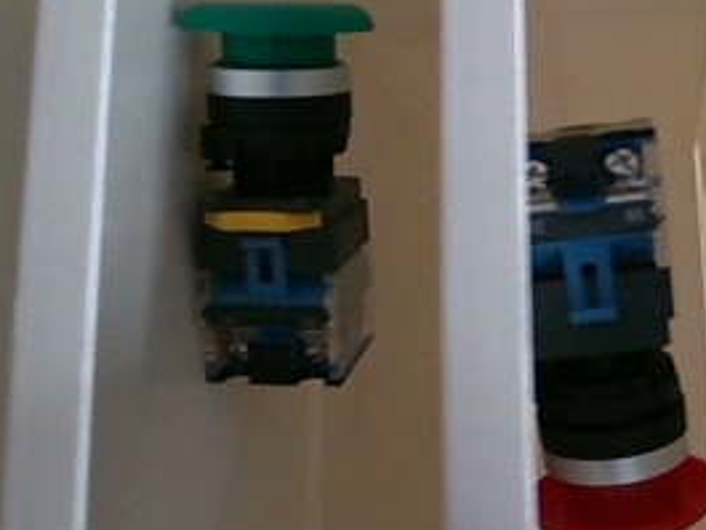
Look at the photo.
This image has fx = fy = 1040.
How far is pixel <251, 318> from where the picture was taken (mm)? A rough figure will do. ~218 mm
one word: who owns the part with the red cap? Unknown
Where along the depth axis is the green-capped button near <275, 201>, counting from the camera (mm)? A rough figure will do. ~214 mm
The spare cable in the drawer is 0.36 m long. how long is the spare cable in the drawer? The spare cable is 0.36 m long.
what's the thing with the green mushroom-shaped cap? A push button switch
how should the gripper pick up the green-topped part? Grip it gently around the solid dark body and avoid squeezing the clear plastic at the end.
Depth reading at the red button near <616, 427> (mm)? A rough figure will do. ~194 mm
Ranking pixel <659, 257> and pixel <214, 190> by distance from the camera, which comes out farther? Pixel <214, 190>
